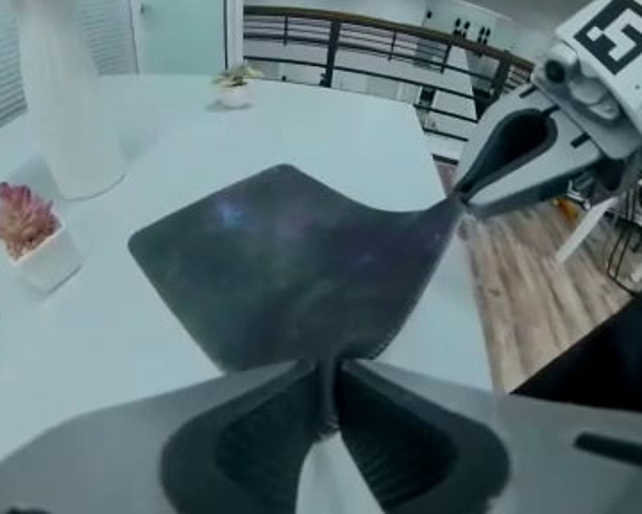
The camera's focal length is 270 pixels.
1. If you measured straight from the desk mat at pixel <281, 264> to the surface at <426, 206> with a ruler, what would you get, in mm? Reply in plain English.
Around 189 mm, point to point.
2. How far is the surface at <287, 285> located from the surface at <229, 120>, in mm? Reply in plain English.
I get 357 mm.
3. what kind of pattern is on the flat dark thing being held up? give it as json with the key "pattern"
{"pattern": "galaxy"}
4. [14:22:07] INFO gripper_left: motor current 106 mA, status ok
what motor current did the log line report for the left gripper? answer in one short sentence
the left gripper's motor current was 106 mA.
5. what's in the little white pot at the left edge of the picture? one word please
succulent
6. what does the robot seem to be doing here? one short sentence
two grippers are holding a dark mat by its edges over a white table, maybe to fold or lay it out.
